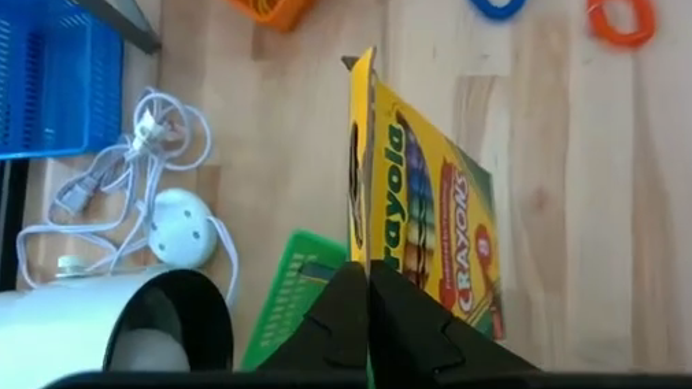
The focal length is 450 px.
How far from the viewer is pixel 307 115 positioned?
36.8cm

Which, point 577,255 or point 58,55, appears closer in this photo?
point 577,255

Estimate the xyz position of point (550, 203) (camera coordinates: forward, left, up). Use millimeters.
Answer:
(334, -150, -7)

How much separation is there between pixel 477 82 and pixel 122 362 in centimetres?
30.8

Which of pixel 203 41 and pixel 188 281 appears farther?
pixel 203 41

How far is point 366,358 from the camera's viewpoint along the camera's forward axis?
0.204 ft

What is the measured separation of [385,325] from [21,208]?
455 mm

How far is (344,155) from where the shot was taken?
36.0 centimetres

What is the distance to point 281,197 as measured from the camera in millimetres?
365

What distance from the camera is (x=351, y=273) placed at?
0.096m

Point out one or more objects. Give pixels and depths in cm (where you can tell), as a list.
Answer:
- crayon box (425, 217): 13.2 cm
- green bin (296, 308)

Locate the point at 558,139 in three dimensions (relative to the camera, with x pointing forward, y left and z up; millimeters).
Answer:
(337, -158, 41)

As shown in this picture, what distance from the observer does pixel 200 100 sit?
15.16 inches

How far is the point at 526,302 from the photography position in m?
0.330

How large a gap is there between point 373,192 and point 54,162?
412 millimetres

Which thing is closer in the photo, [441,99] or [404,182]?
[404,182]

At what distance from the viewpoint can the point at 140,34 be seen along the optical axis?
1.243 feet

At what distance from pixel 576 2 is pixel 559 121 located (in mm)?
93
